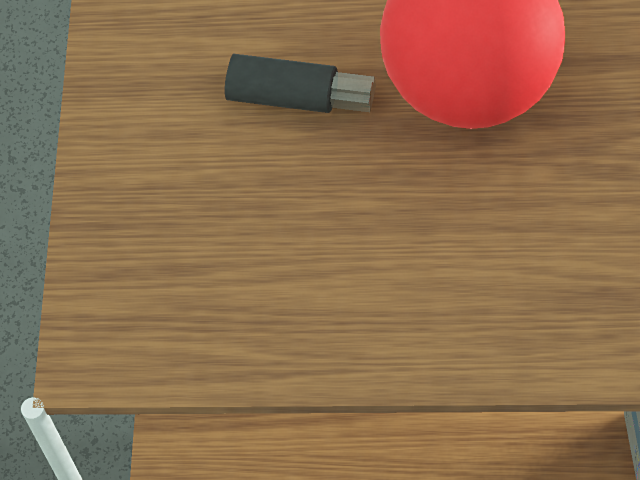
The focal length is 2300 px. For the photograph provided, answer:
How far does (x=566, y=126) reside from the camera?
2.786 feet

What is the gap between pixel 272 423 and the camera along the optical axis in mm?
1012

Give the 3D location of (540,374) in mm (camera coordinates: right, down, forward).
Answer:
(77, 47, 805)

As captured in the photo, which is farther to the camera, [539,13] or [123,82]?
[123,82]

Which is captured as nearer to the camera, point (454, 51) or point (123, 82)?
point (454, 51)

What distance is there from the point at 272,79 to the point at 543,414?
0.760 feet

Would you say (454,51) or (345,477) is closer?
(454,51)

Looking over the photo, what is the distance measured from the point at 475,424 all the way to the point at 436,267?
19.0cm

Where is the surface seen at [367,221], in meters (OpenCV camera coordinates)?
(0.017, -0.007, 0.839)

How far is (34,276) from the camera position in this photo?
1.492 meters

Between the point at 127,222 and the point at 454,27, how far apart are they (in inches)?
5.68

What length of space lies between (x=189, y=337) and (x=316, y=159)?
3.31 inches

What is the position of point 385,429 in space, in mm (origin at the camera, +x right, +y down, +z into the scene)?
(29, 83, 1006)

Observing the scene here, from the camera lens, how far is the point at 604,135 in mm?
846

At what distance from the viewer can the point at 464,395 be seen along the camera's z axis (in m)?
0.805

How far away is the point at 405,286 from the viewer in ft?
2.709

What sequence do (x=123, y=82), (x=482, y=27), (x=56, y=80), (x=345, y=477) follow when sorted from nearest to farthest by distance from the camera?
(x=482, y=27) < (x=123, y=82) < (x=345, y=477) < (x=56, y=80)

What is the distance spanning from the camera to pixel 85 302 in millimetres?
835

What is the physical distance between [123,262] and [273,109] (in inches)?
3.24

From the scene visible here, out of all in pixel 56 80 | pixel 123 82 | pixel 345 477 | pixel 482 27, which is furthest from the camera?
pixel 56 80

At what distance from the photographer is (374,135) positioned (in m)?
0.855

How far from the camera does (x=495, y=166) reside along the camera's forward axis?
84.4 centimetres

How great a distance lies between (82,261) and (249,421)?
7.63 inches
